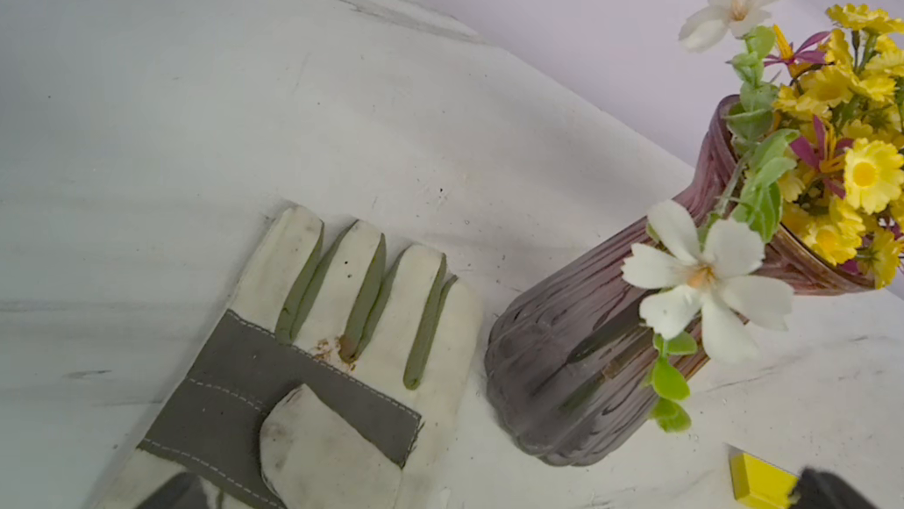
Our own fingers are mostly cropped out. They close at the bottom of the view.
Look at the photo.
- How far sideways must you move the gripper to be aligned with the yellow block at (762, 483)?
- The lateral move that lines the hand up with the yellow block at (762, 483) is 18.3cm right.
- how much further forward from the jaw tips to the yellow block at (762, 483)
- Moving straight along its axis, the tool tip reaches the level of the yellow block at (762, 483) after 22.6cm.
